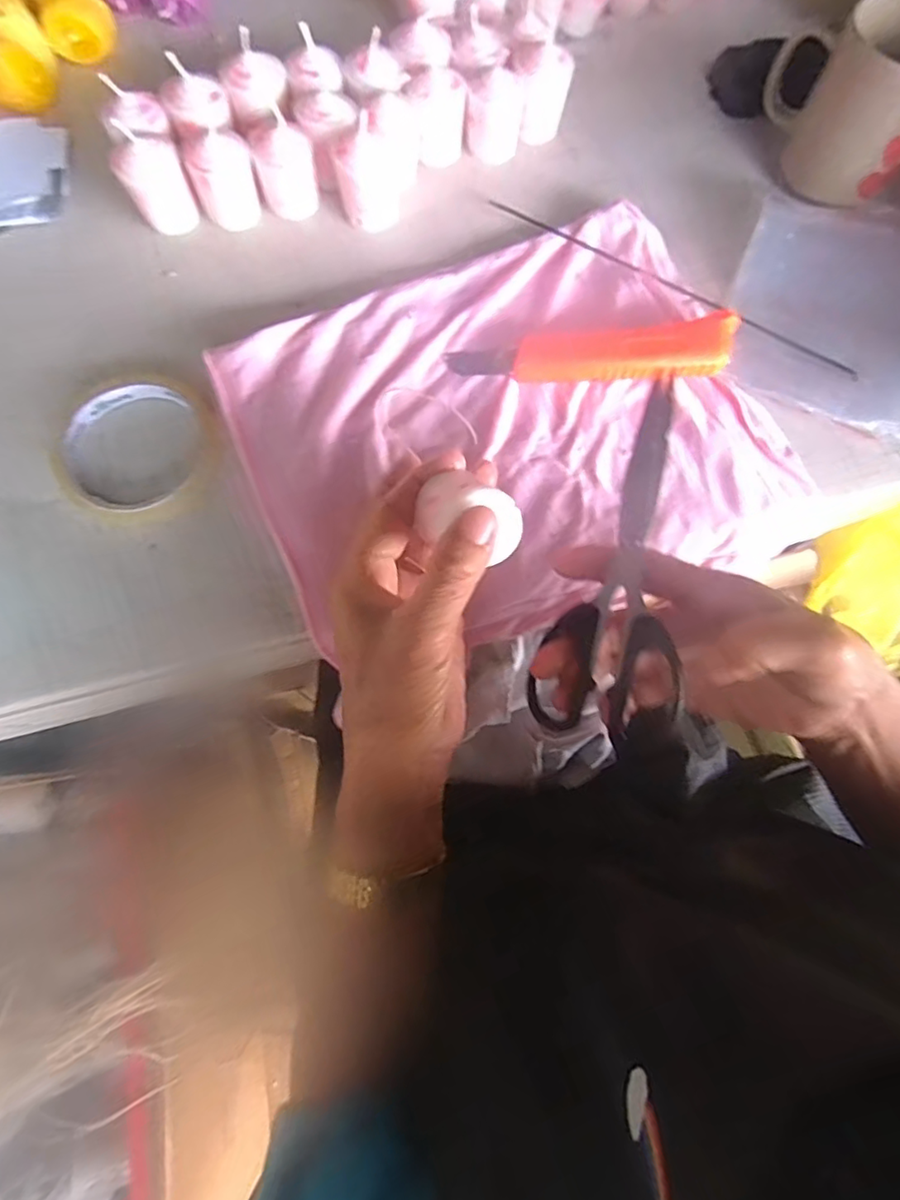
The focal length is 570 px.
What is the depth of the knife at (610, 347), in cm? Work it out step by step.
Opposite edges: (447, 367), (739, 328)
True span across the view: about 17.2 cm
Apparent span = sqrt((739 - 447)^2 + (367 - 328)^2) = 295 px
Distance = focal length * true span / apparent span = 570 * 17.2 / 295 = 33.2 cm
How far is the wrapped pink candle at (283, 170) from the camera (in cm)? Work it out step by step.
Opposite edges: (272, 104), (303, 221)
True span across the view: about 7.6 cm
Apparent span = sqrt((303 - 272)^2 + (221 - 104)^2) = 121 px
Distance = focal length * true span / apparent span = 570 * 7.6 / 121 = 35.8 cm
